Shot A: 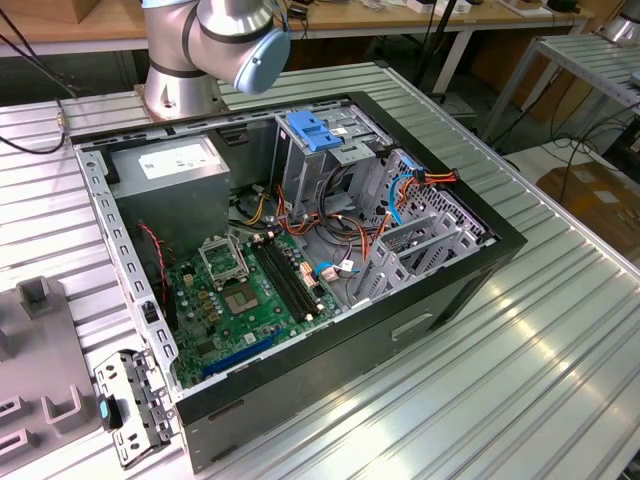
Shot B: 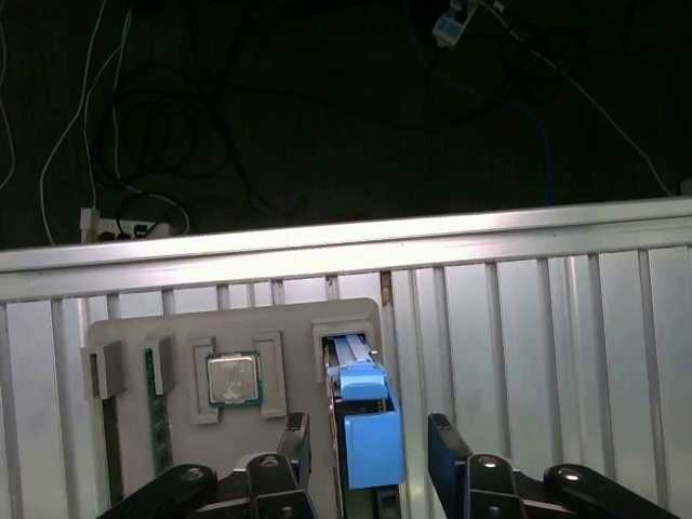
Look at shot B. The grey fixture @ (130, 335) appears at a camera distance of 29.8 cm.
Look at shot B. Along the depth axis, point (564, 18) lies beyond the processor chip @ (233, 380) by 87.7 cm.
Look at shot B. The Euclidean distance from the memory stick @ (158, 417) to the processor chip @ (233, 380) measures 5.4 cm.
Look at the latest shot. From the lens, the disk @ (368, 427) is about 15.5 cm away.
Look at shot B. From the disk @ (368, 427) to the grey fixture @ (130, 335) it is 21.5 cm.
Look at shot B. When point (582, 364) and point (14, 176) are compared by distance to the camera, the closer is point (582, 364).
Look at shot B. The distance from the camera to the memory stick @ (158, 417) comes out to 28.2 cm.
